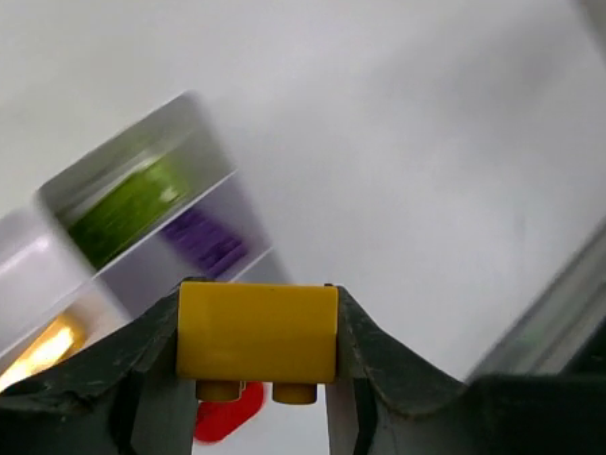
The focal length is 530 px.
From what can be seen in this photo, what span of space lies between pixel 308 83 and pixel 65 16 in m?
0.19

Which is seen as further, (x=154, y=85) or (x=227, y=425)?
(x=154, y=85)

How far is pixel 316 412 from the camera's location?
1.372 ft

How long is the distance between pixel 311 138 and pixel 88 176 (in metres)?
0.20

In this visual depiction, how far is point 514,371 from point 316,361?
1.503 ft

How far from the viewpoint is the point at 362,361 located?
88mm

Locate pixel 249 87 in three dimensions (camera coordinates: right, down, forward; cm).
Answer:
(-4.3, -11.2, 42.3)

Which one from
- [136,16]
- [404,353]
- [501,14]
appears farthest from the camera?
[501,14]

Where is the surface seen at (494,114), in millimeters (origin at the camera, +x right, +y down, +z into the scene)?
(188, -112, 529)

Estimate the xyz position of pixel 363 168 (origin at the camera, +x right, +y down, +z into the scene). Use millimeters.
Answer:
(52, -51, 459)

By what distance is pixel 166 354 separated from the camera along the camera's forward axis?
96mm

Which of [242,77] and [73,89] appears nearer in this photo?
[73,89]

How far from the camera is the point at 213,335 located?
0.357ft

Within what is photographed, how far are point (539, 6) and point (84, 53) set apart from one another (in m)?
0.47

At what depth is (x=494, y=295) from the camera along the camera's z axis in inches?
19.88

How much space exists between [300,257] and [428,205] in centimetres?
13.6

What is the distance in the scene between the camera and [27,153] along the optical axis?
0.35 m

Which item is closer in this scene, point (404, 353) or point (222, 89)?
point (404, 353)

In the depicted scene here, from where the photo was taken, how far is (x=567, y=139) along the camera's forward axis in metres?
0.57

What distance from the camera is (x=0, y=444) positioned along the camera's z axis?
0.147 feet

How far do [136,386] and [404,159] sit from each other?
42.5 centimetres

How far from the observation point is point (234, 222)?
1.115ft

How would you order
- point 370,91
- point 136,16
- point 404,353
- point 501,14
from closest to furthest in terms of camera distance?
point 404,353 < point 136,16 < point 370,91 < point 501,14
